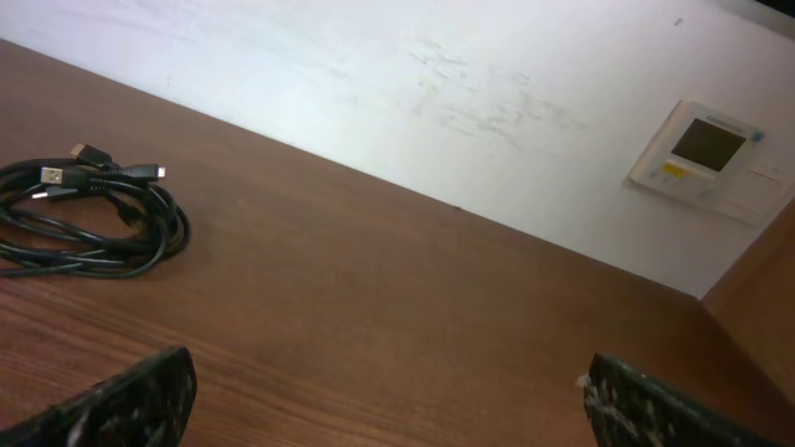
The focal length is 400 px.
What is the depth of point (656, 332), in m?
0.524
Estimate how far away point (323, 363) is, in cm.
30.1
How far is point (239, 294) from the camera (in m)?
0.330
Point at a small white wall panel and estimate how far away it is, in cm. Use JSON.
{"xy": [702, 152], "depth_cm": 55.9}
